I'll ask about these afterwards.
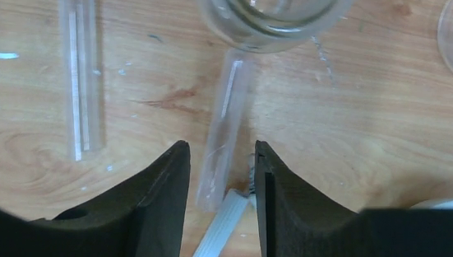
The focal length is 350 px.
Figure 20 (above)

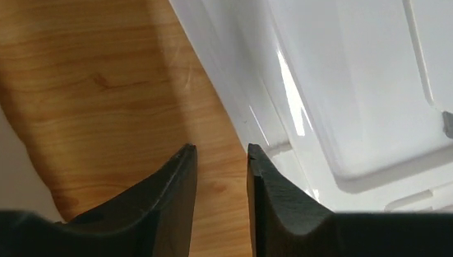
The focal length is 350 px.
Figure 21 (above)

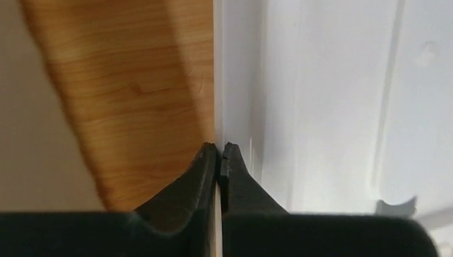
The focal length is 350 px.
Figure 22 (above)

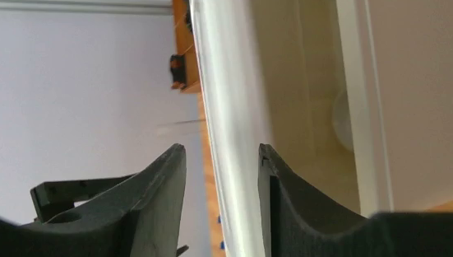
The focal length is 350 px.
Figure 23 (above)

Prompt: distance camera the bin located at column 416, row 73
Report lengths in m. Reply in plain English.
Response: Maybe 0.196 m.

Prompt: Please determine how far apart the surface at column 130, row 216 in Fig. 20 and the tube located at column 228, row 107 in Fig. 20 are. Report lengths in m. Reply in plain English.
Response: approx 0.096 m

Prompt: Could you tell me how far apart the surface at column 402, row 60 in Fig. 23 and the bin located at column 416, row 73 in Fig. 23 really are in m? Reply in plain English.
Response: 0.014 m or so.

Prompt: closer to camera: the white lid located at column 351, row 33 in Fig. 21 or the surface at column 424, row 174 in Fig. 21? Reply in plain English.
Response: I'd say the white lid located at column 351, row 33 in Fig. 21.

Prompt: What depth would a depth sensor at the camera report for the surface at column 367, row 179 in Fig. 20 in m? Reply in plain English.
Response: 0.180 m.

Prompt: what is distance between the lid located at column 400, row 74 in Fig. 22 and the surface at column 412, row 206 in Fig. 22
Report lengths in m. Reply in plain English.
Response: I get 0.095 m.

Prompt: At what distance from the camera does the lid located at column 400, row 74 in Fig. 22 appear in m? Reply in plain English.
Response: The lid located at column 400, row 74 in Fig. 22 sits about 0.203 m away.

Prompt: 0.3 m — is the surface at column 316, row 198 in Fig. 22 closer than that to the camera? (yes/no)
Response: yes

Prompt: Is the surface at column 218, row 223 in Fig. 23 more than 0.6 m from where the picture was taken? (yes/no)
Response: yes

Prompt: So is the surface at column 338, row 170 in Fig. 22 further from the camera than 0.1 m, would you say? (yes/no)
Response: yes

